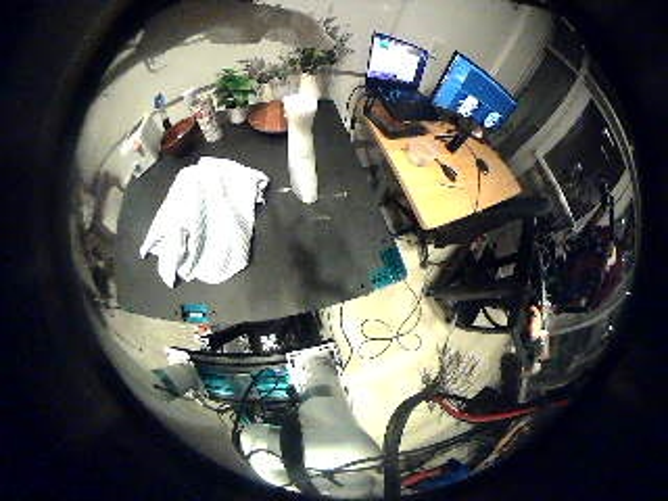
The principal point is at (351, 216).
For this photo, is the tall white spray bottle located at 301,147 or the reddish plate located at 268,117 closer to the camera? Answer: the tall white spray bottle
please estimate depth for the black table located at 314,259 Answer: 36.2 cm
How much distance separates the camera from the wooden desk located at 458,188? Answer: 62.9 cm
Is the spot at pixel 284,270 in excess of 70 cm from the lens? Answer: no
